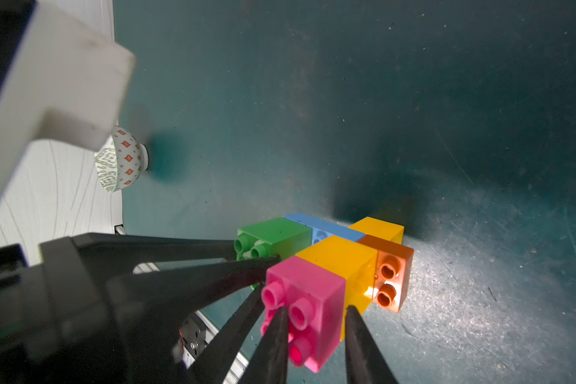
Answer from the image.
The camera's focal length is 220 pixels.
Relative to where the gripper currently aims, the green brick @ (257, 242) lies 3 centimetres to the left and 0 centimetres up.
For alignment with the patterned bowl @ (122, 155), the direction of travel is left.
Depth-wise, along the approach, the green brick @ (257, 242) lies in front of the fingers by 5 centimetres.
Projected onto the approach axis, the distance from the fingertips to the patterned bowl @ (122, 155) comes to 30 centimetres.
The camera is separated from the square pink plastic brick @ (303, 287) by 9 centimetres.
